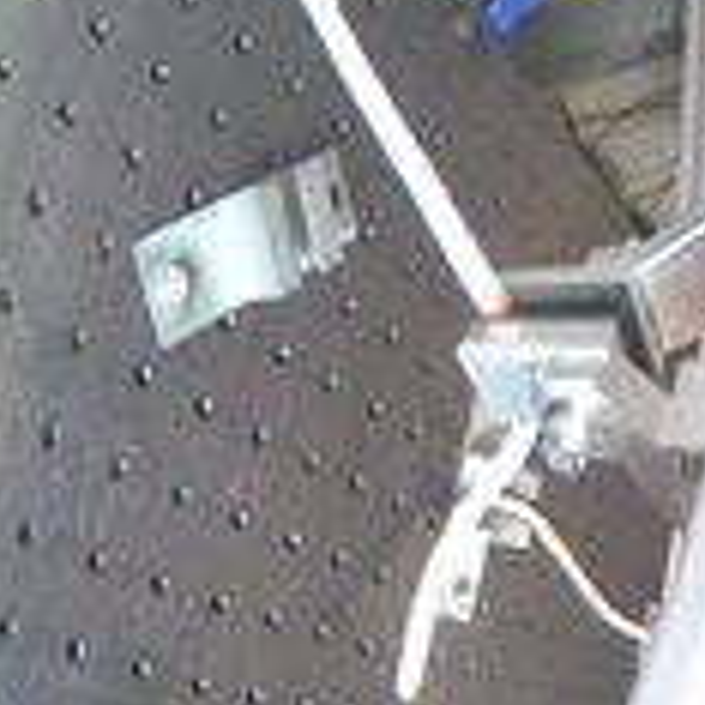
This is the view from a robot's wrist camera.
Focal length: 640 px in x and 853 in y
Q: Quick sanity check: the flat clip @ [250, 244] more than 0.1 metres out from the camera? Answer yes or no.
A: yes
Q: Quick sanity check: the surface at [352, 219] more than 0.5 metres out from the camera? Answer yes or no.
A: no
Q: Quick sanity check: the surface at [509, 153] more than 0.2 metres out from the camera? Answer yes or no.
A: yes
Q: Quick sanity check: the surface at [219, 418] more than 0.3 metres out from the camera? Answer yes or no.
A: no
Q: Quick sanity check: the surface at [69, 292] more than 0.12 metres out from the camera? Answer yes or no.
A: yes
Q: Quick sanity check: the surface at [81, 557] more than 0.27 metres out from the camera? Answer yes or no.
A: no
